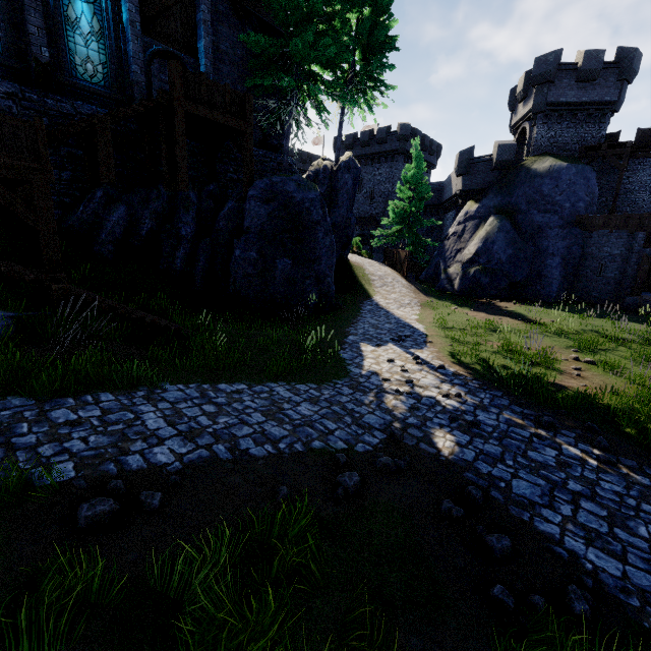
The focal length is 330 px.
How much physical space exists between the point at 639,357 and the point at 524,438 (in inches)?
336

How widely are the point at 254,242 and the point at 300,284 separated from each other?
277 centimetres

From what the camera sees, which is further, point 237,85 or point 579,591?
point 237,85

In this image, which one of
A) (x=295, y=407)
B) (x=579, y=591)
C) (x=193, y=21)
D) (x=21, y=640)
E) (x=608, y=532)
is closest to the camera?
(x=21, y=640)

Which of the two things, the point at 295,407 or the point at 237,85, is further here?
the point at 237,85

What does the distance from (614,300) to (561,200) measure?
7.64 metres

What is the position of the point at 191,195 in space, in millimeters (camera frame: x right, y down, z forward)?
(-5763, -5587, 14023)

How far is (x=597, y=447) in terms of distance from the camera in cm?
616

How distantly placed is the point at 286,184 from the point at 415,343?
851 centimetres

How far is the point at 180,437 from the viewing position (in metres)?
4.80

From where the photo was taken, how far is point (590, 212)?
890 inches

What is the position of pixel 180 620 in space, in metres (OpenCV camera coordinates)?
(-1.16, 2.36, 2.60)

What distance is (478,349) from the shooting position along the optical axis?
11.2 m

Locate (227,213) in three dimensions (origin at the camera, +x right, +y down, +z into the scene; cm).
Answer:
(-433, -496, 1435)

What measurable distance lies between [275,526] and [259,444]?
168 cm

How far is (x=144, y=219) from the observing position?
12.0 meters

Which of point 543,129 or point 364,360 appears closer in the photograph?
point 364,360

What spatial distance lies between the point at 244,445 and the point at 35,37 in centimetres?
1450

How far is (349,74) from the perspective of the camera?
19.3m

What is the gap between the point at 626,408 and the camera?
783 centimetres

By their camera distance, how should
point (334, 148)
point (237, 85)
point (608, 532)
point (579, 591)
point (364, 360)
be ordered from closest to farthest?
point (579, 591) < point (608, 532) < point (364, 360) < point (237, 85) < point (334, 148)

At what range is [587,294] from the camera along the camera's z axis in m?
22.6

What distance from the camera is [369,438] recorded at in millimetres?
6051
